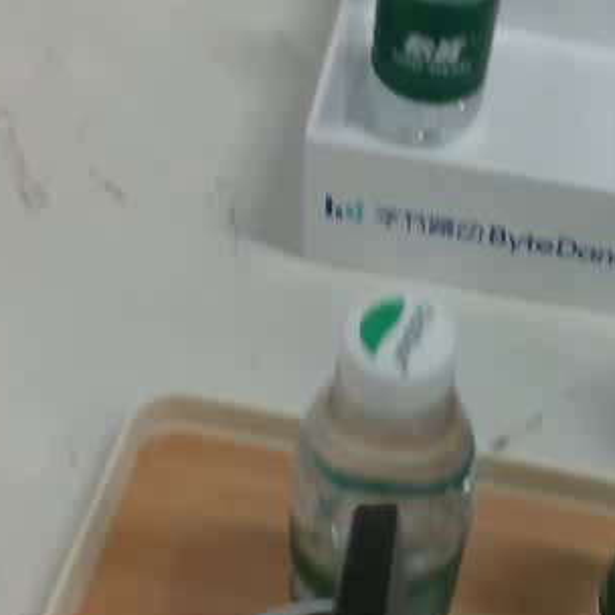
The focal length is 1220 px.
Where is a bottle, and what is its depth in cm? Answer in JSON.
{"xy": [387, 437], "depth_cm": 33.4}
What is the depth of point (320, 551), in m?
0.369
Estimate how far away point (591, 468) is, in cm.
51.4
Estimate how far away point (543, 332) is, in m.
0.557
